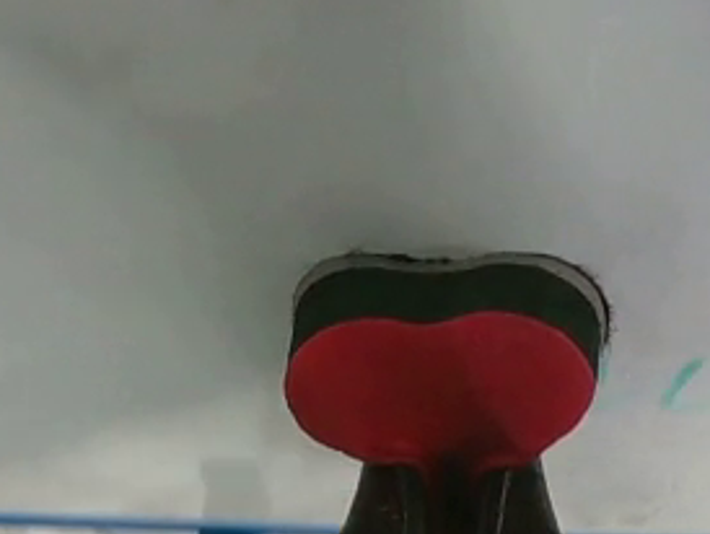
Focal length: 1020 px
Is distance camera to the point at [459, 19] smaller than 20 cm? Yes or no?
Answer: yes
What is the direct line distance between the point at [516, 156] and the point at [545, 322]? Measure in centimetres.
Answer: ~2.0 cm
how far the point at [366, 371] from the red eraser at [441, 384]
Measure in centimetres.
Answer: ~0.9 cm
